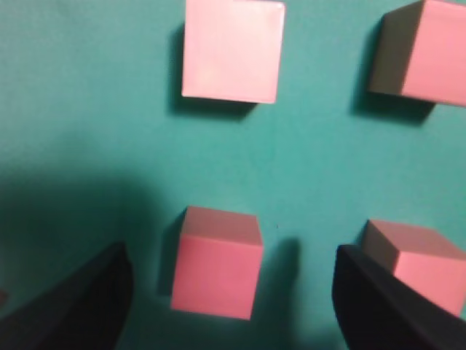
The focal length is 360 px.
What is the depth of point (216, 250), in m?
0.129
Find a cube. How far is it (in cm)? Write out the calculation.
Position in the image: (220, 248)
Endpoints: (210, 314), (226, 212)
Apparent span = √((226 − 210)² + (314 − 212)²) = 103 px
Actual span ≈ 4.0 cm
Depth = focal length × actual span / apparent span = 360 × 4.0 / 103 = 14.0 cm
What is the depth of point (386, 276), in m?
0.094
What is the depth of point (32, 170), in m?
0.153
